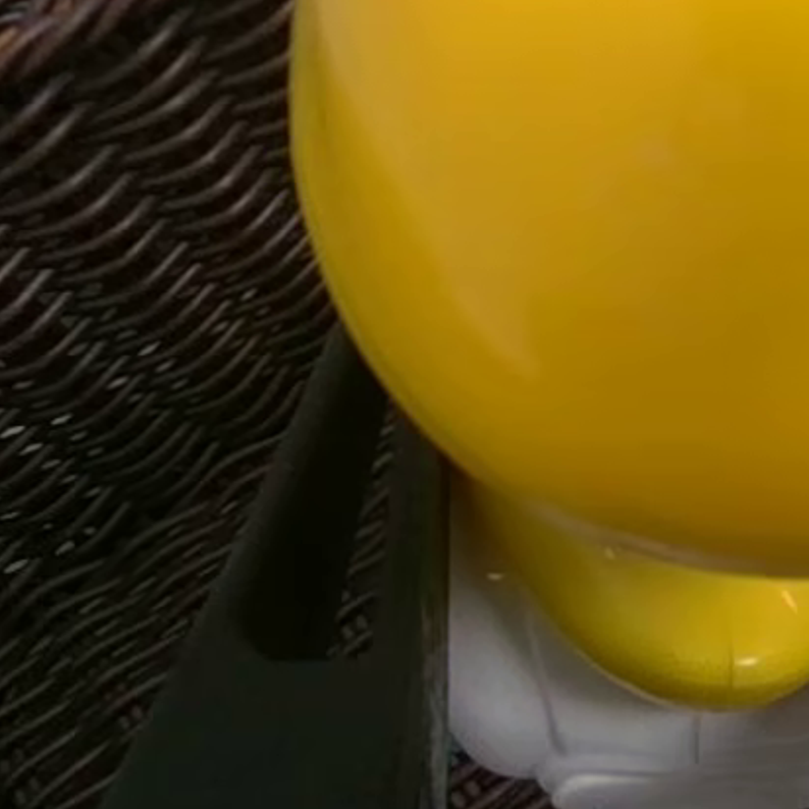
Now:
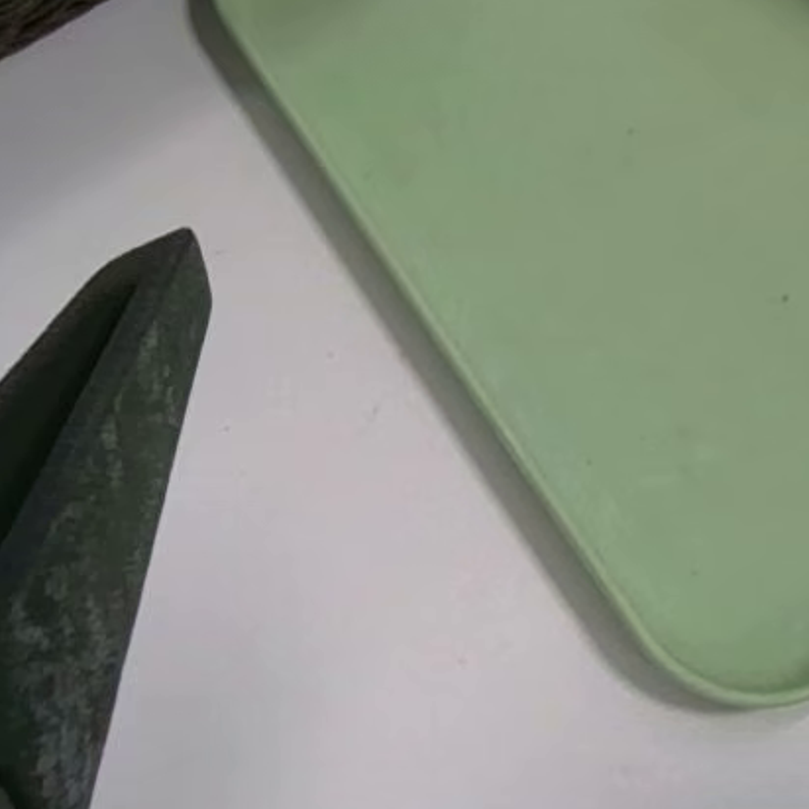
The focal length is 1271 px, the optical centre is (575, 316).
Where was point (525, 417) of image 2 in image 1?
out of view
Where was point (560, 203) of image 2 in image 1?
out of view
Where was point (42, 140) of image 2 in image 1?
out of view
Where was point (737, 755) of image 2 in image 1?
out of view
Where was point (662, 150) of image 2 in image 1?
out of view
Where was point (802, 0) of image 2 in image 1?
out of view
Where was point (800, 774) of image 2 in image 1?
out of view
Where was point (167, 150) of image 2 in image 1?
out of view
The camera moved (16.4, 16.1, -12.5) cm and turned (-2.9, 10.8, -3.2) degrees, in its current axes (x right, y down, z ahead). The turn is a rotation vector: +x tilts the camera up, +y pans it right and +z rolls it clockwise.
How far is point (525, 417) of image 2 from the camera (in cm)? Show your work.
Same point in image 1: out of view, so can't triangulate
Depth by eye ≈ 32.3 cm
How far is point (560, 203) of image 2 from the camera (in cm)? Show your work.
Same point in image 1: out of view, so can't triangulate
Depth by eye ≈ 34.8 cm
